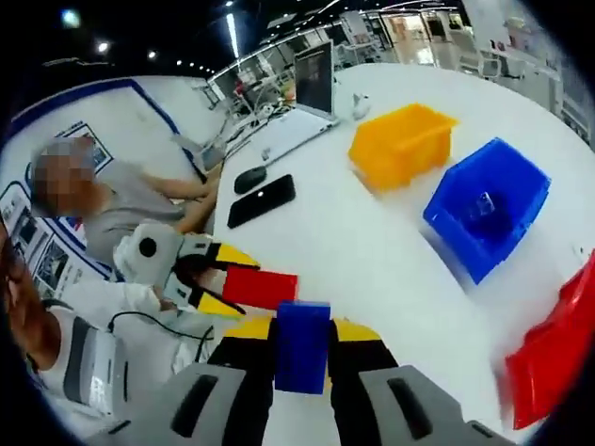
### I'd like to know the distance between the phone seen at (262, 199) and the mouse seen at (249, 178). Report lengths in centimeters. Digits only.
10.4

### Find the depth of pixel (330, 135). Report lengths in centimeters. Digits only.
48.7

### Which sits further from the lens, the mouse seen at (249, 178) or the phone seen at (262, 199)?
mouse

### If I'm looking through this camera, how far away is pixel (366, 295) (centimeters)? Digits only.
21.5

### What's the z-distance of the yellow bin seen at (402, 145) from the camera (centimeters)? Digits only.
23.4

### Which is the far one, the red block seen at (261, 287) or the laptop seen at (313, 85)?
laptop

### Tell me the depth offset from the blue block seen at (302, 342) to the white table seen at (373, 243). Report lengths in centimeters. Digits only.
15.9

